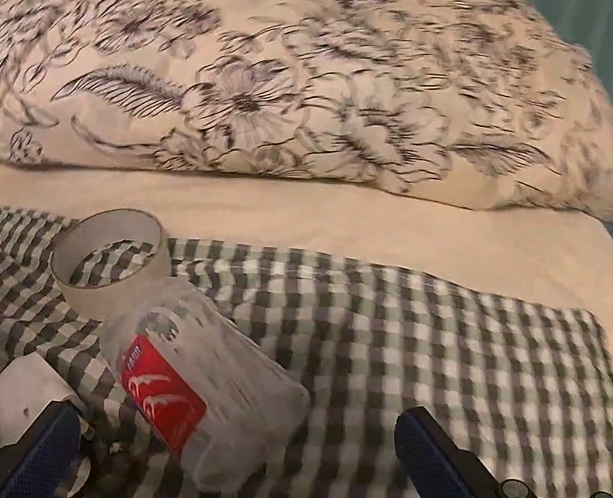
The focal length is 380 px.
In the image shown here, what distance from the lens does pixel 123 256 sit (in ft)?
0.831

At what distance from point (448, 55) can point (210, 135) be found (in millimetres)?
246

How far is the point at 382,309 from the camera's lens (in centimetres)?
22.6

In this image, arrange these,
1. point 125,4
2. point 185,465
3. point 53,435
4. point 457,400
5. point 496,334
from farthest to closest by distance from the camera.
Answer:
1. point 125,4
2. point 496,334
3. point 457,400
4. point 185,465
5. point 53,435

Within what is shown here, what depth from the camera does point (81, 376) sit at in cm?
17.1

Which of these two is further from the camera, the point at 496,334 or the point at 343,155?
the point at 343,155

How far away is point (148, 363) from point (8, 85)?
0.360 m

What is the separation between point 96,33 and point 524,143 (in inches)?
16.93

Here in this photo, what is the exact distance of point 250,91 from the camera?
300 mm

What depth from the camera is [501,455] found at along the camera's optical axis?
162 millimetres

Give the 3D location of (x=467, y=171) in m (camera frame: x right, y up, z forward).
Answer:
(0.151, 0.074, 0.327)

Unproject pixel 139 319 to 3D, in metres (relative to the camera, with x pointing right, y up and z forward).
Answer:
(-0.072, -0.030, 0.150)

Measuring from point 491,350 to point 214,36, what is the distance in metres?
0.337

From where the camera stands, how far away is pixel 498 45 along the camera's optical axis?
341 millimetres

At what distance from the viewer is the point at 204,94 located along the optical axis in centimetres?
29.8

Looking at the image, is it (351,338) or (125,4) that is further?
(125,4)

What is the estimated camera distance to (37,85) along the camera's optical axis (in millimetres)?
282

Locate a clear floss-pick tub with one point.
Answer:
(206, 398)
